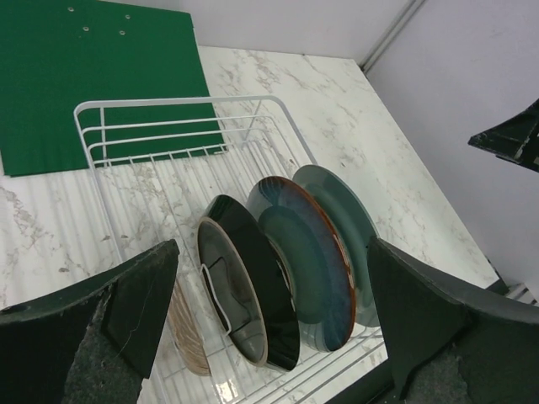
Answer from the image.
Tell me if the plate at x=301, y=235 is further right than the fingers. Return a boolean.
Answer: true
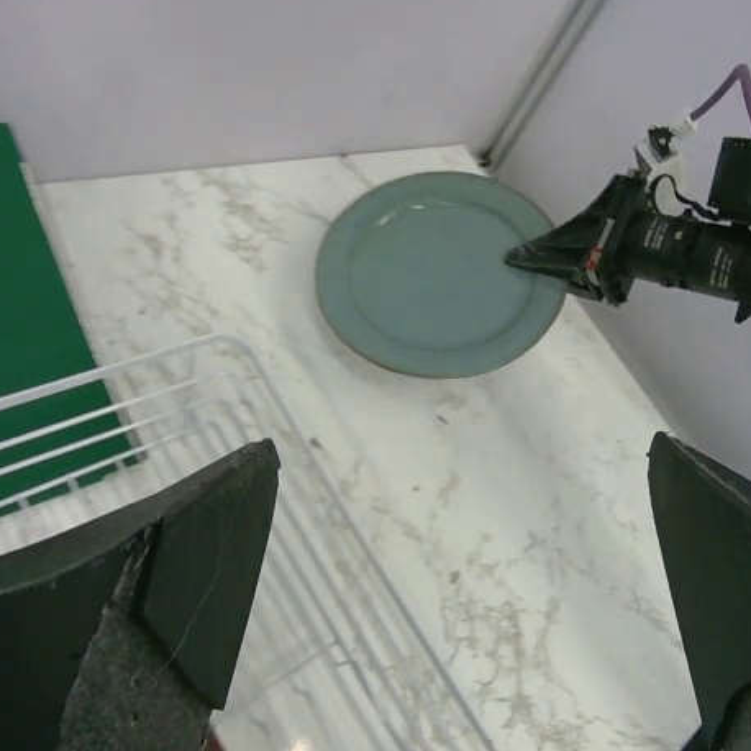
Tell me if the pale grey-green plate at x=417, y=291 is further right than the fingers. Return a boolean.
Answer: false
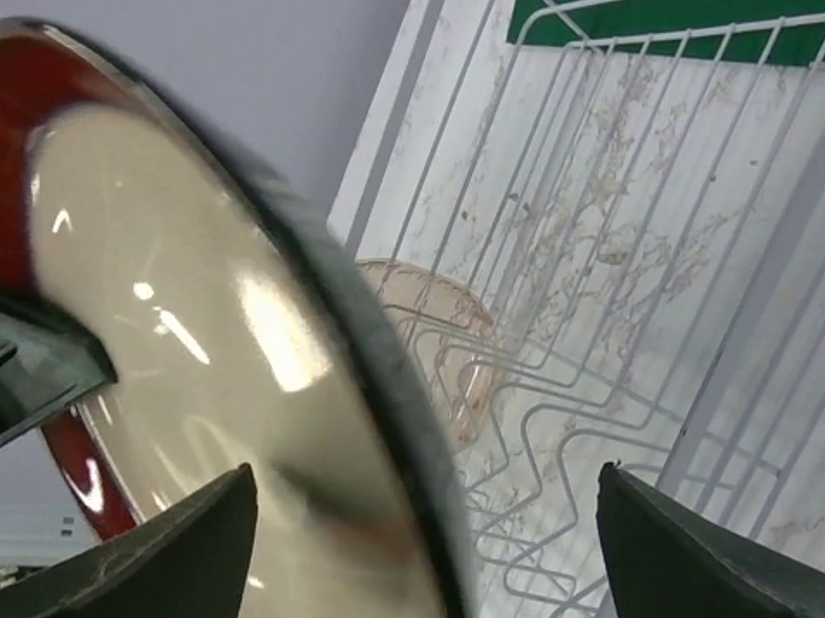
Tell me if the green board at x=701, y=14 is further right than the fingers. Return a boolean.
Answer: true
